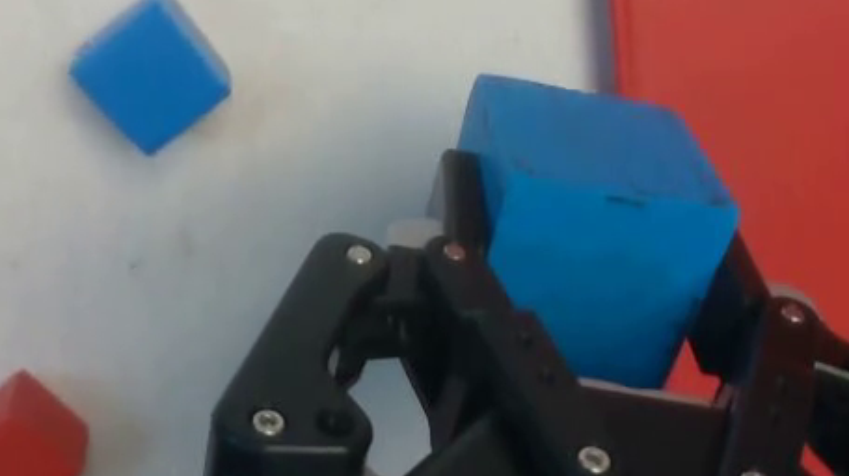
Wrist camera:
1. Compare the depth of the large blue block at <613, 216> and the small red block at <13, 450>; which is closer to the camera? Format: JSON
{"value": "large blue block"}
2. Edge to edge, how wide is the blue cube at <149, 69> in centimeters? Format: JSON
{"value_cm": 3.2}
